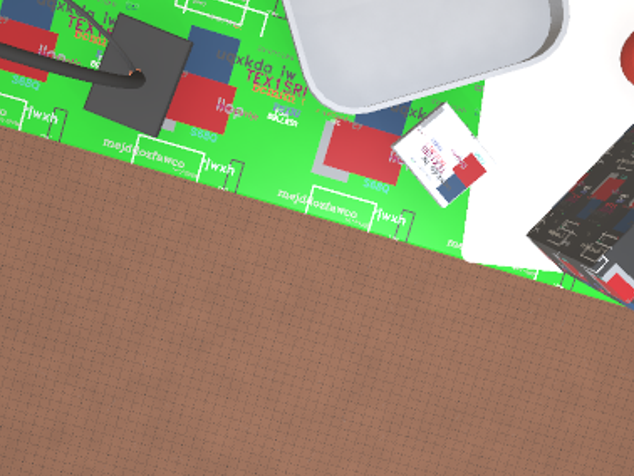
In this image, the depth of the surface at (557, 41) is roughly 86.9 centimetres.
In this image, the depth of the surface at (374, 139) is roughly 92.1 centimetres.
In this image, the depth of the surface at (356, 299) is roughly 162.0 centimetres.
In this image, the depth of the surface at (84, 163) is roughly 156.8 centimetres.
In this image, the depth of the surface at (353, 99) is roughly 91.0 centimetres.
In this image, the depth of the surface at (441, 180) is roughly 90.1 centimetres.
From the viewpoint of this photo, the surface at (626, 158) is 86.6 centimetres away.
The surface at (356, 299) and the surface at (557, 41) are 82.7 centimetres apart.
